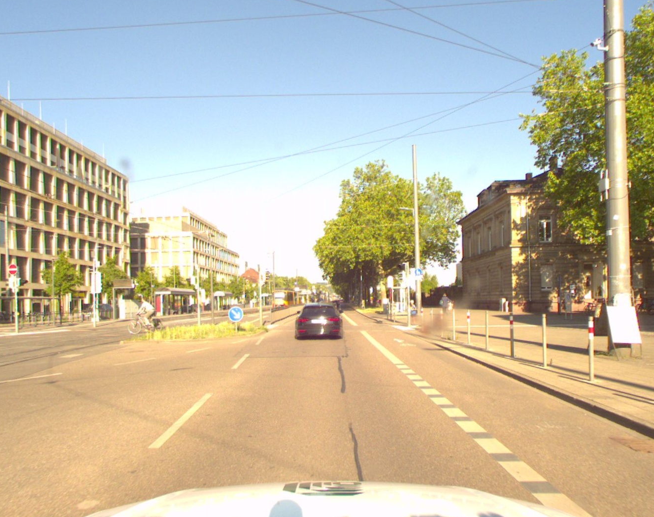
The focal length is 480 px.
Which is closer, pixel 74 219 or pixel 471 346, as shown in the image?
pixel 471 346

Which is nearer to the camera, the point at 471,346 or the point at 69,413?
the point at 69,413

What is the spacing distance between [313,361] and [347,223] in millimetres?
43114

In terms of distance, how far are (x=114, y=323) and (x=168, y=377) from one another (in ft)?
94.6

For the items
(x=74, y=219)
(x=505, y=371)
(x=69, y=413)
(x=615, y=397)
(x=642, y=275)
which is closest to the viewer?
(x=69, y=413)

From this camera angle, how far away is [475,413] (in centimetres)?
634

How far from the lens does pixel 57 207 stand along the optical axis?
6418cm

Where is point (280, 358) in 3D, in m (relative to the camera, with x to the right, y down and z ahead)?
(-1.24, 2.67, 12.67)

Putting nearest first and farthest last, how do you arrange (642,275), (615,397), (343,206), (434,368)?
(615,397) < (434,368) < (642,275) < (343,206)

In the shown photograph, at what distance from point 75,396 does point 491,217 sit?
140ft

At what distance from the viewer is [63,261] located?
172ft

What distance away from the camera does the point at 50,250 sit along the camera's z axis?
6169 centimetres

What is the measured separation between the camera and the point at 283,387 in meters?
8.52

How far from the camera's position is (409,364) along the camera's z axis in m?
11.4

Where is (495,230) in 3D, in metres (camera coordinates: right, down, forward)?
(15.04, -2.36, 43.71)

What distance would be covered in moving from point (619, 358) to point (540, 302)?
30098 mm

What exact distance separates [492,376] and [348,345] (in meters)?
7.39

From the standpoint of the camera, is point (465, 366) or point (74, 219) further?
point (74, 219)

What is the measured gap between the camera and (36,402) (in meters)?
7.35

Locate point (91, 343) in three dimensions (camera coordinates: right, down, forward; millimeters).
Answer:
(-9336, 3340, 18601)

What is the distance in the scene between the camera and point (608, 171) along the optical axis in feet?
37.4

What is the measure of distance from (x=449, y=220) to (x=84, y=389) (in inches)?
2161

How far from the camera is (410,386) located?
8.56 m
